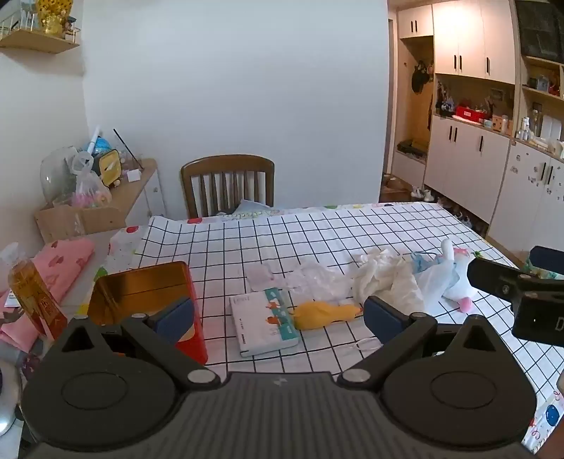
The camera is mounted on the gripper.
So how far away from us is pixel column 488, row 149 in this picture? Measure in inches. 65.6 in
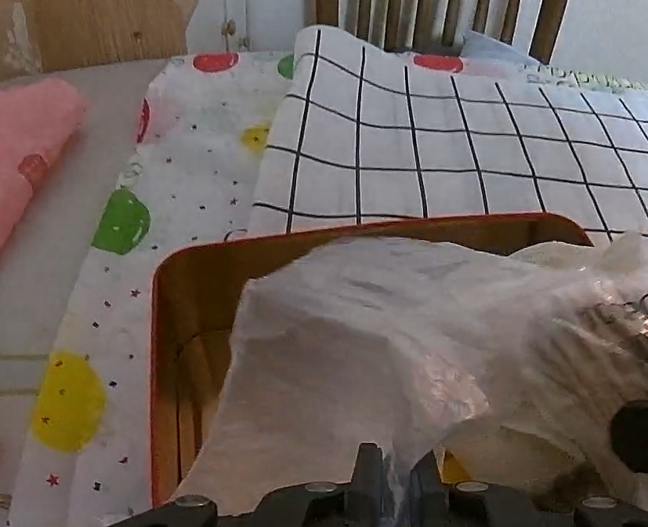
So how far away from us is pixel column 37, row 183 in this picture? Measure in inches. 13.7 in
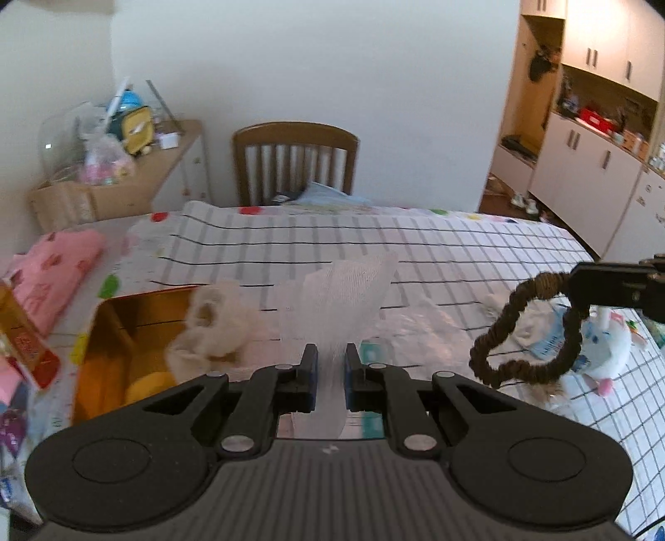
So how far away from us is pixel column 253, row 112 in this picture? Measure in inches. 40.2 in
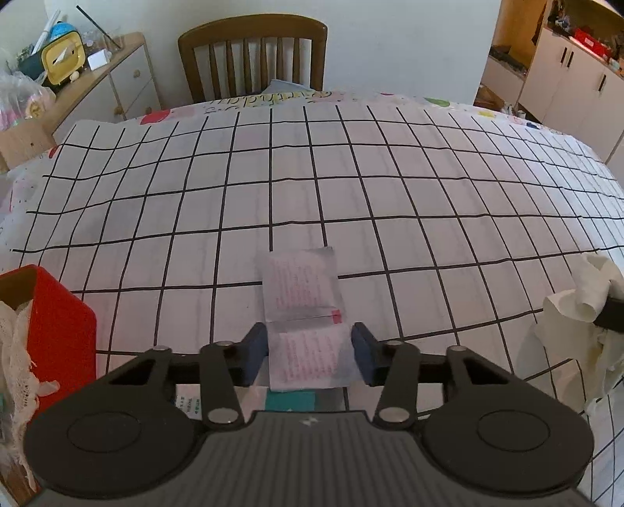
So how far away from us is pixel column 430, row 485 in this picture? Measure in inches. 1.5 in
